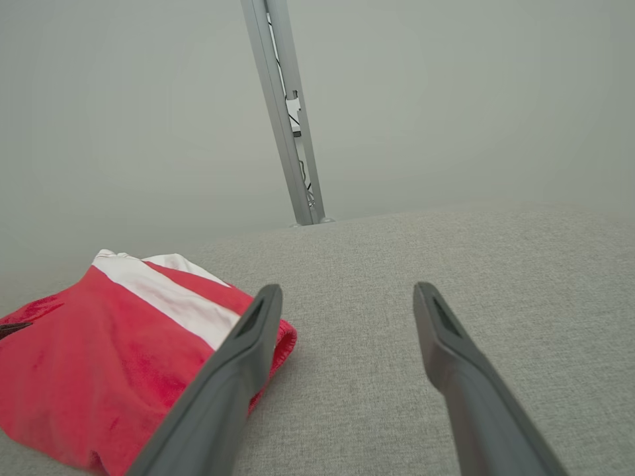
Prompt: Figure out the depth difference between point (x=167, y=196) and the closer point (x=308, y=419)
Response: 21.6 inches.

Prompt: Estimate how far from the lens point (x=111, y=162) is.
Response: 27.7 inches.

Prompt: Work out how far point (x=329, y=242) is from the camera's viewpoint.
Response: 14.9 inches.

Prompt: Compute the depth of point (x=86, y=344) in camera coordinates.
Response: 8.9 inches.

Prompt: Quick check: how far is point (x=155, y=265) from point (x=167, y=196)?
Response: 17.6 inches.

